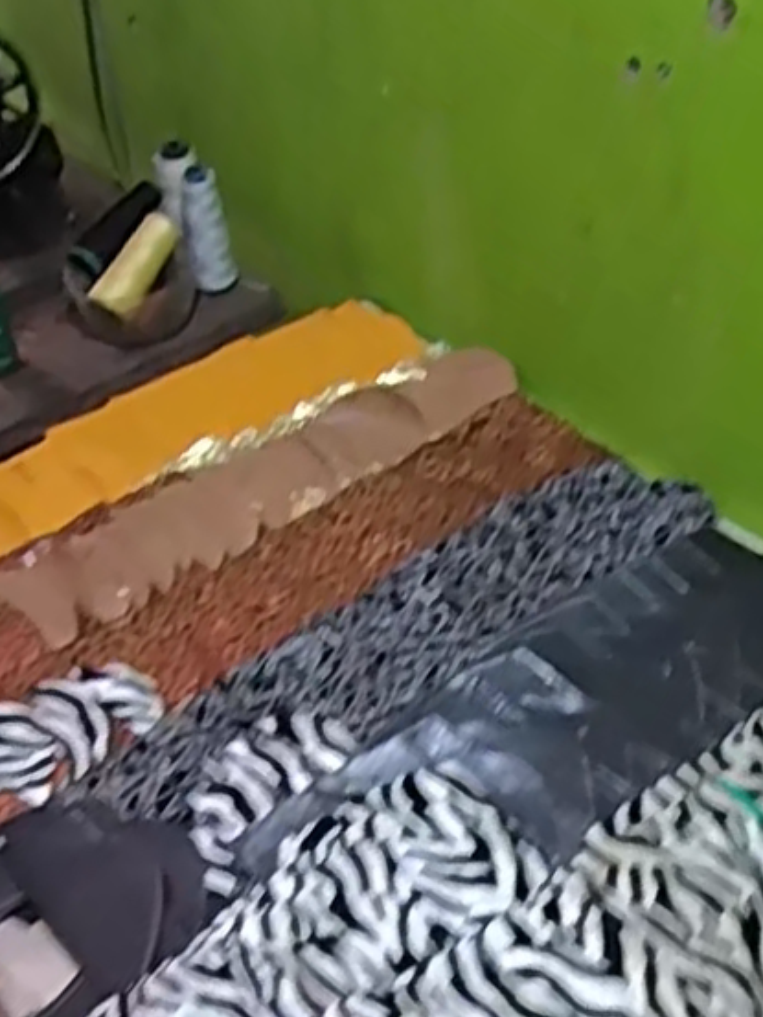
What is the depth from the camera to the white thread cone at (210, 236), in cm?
111.8
